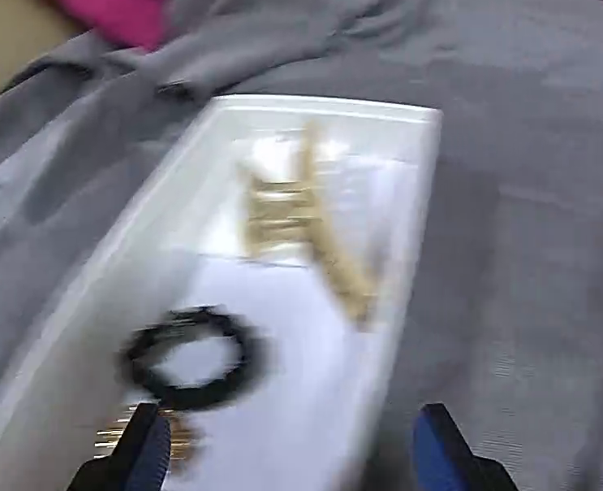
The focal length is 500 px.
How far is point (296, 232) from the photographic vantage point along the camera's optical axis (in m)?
0.243

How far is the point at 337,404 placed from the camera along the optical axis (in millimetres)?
199

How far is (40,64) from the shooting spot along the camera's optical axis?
386 millimetres

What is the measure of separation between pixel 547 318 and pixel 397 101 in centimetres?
22.8

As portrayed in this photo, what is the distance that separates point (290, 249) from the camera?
254 millimetres

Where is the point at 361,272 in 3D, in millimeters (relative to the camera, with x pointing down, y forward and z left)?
(11, 210, -25)

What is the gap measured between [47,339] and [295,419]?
11.1cm

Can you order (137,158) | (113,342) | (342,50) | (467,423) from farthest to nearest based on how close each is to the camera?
(342,50), (137,158), (113,342), (467,423)

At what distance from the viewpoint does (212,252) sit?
0.264 metres

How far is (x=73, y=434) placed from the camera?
0.191 meters

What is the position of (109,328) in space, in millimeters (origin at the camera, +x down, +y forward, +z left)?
(39, 224, 92)

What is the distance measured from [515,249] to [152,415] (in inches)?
8.95

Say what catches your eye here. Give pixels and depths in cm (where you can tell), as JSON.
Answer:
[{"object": "shallow white tray", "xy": [394, 248]}, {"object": "gold brooch", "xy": [184, 443], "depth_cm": 18.9}, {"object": "black scrunchie", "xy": [195, 358], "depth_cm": 21.7}]

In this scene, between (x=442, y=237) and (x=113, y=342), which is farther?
(x=442, y=237)

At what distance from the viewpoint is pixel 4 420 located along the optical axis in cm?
16.5

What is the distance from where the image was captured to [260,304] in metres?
0.239

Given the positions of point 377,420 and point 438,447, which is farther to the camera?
point 377,420

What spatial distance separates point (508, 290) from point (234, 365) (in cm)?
14.3
